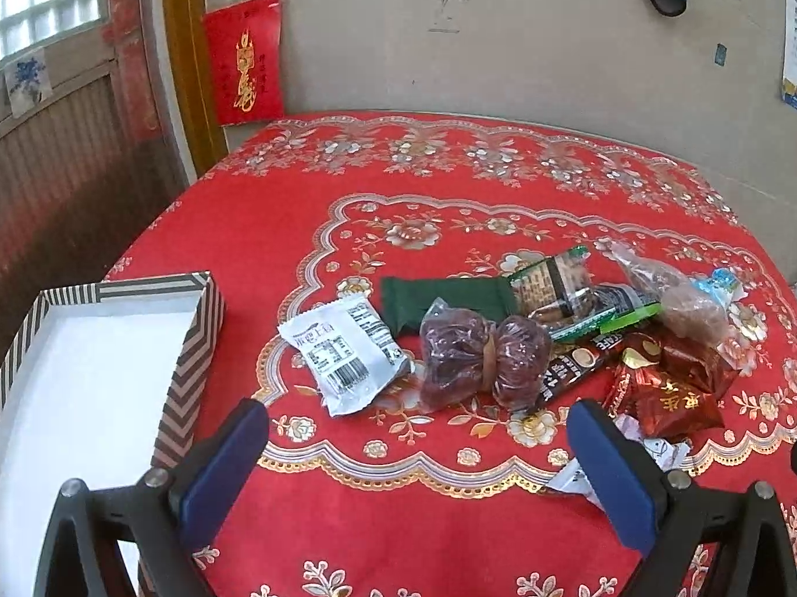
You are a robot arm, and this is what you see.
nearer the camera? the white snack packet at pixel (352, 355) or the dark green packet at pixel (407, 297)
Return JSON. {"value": "white snack packet"}
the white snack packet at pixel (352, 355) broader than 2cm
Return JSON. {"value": true}
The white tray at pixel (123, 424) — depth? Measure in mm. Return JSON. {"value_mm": 165}
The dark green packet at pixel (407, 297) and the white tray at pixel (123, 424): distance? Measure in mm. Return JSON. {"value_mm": 220}
